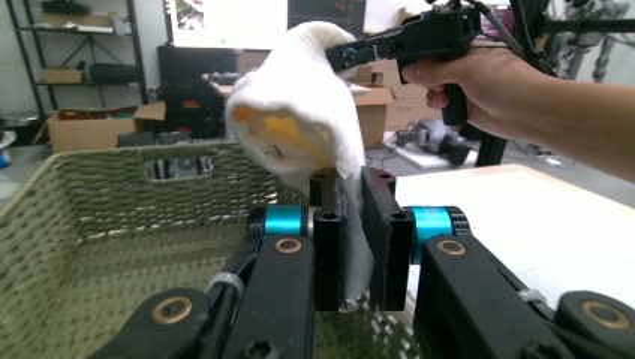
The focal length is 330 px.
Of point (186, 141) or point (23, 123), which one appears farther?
point (23, 123)

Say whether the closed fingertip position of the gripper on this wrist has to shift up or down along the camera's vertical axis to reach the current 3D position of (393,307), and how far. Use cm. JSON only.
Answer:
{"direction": "down", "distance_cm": 2.6}

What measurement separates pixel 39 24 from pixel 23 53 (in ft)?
0.811

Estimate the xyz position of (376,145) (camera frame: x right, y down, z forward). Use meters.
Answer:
(0.532, -0.285, 2.864)

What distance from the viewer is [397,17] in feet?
10.914

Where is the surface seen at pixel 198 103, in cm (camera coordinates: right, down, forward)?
(-97.3, -61.4, 267.1)

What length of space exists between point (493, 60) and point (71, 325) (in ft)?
1.446

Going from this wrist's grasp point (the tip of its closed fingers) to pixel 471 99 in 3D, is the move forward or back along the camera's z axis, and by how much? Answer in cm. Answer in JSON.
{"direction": "forward", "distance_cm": 18.3}

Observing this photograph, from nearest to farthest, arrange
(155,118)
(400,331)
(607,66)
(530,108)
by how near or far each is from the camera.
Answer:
(400,331) < (530,108) < (155,118) < (607,66)

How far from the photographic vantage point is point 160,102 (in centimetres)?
268.6

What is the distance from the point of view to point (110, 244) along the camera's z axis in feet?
1.310

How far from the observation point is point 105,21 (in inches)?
100.01

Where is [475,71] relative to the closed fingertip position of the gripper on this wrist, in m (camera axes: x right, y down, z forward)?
(0.126, -0.099, 0.165)

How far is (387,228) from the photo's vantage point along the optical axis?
78 mm

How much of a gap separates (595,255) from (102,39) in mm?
3388

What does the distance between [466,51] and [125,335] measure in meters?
0.316

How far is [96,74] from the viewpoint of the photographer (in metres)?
2.574

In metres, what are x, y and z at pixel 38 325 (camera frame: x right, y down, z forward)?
(-0.237, 0.126, 0.275)

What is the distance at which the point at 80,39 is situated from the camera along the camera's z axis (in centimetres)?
265.1

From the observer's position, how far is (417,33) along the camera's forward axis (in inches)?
10.95

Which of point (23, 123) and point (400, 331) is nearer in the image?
point (400, 331)

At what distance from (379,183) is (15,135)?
3221 millimetres

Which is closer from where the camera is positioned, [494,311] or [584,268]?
[494,311]

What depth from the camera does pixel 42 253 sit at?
29.6cm

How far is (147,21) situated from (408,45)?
303.5 cm

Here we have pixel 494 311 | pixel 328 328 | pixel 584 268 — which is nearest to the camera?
pixel 494 311

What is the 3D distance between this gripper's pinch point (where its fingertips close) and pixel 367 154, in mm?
2654
